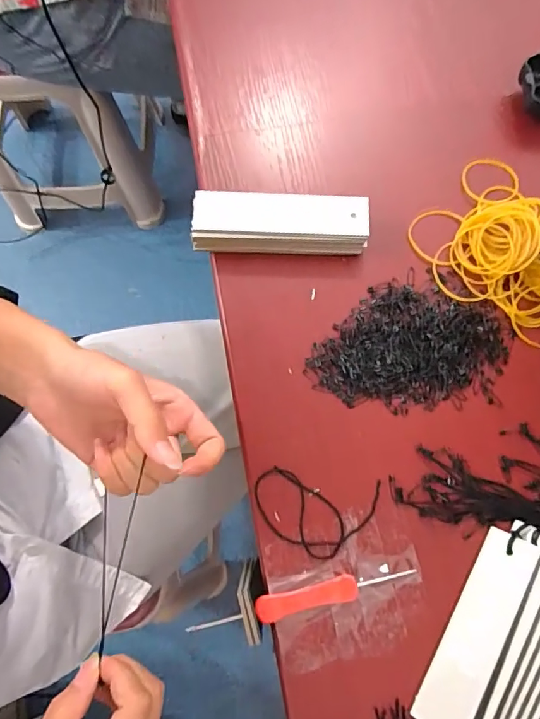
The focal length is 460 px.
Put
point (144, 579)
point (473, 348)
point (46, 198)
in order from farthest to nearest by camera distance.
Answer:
point (46, 198) → point (144, 579) → point (473, 348)

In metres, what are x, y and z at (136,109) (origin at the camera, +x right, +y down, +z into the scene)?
(-0.381, -0.716, 1.341)

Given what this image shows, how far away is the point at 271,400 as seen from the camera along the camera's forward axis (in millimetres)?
332

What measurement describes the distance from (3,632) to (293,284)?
14.81 inches

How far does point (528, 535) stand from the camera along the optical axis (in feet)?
0.964

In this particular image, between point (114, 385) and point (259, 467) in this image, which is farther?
point (259, 467)

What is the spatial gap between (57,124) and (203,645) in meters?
1.325

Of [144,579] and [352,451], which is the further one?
[144,579]

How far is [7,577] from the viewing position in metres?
0.385

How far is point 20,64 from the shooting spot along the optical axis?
74.7 centimetres

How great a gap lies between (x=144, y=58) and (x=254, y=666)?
110.5 cm

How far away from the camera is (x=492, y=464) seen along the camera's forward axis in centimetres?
32.0

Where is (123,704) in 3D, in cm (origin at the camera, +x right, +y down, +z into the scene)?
(-8.1, 19.1, 25.2)

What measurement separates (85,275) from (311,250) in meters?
1.079

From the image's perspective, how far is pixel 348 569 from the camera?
11.75 inches

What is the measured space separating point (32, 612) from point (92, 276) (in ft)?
3.333

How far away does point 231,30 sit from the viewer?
49.0 cm

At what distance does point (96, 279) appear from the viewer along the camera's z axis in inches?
50.04

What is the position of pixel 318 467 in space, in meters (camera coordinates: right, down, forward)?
(0.034, 0.075, 0.319)

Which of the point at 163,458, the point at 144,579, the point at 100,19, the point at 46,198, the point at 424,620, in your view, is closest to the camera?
the point at 163,458

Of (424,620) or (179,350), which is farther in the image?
(179,350)

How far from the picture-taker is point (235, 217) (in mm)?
338

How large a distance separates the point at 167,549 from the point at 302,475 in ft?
0.835
